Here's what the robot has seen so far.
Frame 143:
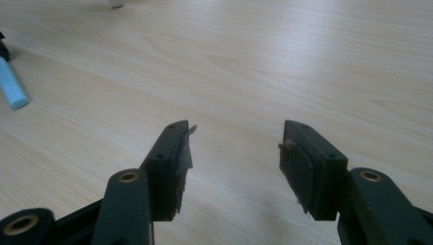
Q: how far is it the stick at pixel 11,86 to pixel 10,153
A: 7.4 centimeters
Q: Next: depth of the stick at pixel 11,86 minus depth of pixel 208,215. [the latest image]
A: 7.1 centimeters
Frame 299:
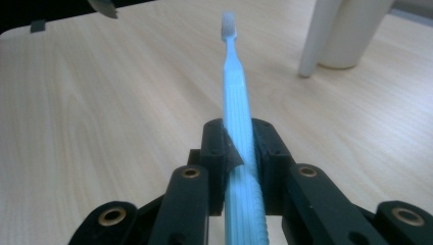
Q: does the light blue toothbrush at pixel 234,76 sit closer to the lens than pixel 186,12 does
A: yep
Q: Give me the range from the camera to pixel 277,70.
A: 26.9 centimeters
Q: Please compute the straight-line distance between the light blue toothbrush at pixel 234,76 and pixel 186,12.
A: 34.2 centimeters
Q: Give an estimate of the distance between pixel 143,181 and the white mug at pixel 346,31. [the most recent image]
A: 25.2 centimeters
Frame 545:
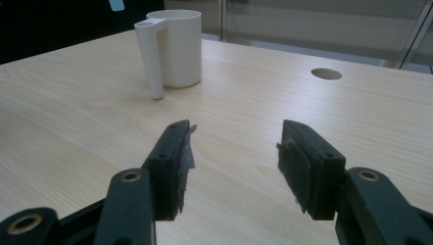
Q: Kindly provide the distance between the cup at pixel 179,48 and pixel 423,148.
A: 29.1 centimeters
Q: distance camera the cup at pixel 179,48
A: 29.4 centimeters
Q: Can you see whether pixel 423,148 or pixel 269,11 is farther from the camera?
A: pixel 269,11
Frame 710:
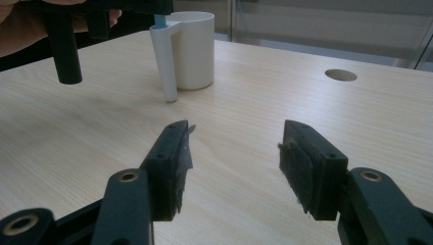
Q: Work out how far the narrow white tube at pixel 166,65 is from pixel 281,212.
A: 20.7 centimeters
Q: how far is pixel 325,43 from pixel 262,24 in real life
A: 40.2 centimeters
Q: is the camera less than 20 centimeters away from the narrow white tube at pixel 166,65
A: nope
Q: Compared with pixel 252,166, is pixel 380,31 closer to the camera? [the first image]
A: nope
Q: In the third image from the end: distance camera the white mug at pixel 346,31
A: 23.7 centimeters
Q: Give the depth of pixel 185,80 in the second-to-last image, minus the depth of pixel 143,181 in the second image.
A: 15.8 centimeters
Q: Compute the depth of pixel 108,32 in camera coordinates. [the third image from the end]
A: 34.1 centimeters
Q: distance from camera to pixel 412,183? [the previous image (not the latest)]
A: 18.3 centimeters
